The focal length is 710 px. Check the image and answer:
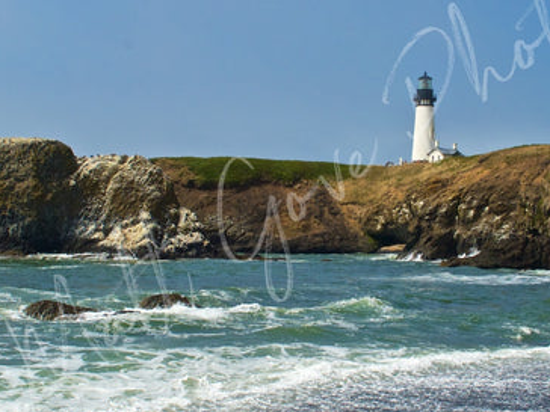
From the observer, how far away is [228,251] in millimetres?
62053

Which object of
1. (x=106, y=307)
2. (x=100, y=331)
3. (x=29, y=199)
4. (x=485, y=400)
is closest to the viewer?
(x=485, y=400)

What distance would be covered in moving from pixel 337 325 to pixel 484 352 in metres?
5.05

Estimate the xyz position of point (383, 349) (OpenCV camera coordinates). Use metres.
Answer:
(2.22, 2.94, 14.61)

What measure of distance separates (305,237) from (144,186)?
1983cm

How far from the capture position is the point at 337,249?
72246 mm

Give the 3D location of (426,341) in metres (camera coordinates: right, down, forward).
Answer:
(3.34, 2.99, 15.61)

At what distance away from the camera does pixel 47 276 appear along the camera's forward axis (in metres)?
35.9

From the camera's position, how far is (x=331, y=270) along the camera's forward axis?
144ft

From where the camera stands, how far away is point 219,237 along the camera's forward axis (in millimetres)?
68134

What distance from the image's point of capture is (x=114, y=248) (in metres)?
57.6

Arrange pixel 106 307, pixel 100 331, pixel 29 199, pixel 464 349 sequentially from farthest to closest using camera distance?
pixel 29 199, pixel 106 307, pixel 100 331, pixel 464 349

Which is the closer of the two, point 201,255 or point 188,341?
point 188,341

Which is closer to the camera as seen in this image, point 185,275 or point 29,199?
point 185,275

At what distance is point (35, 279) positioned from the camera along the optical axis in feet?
110

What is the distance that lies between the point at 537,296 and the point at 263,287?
1148cm

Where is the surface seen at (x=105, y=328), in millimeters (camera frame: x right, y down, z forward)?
(-4130, 2984, 17692)

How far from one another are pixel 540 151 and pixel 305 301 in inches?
1687

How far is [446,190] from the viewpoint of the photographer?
61.1 meters

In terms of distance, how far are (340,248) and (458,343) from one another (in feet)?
187

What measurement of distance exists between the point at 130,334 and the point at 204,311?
445cm

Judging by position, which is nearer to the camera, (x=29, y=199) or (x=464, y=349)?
(x=464, y=349)

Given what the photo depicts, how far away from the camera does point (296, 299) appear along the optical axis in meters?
25.6
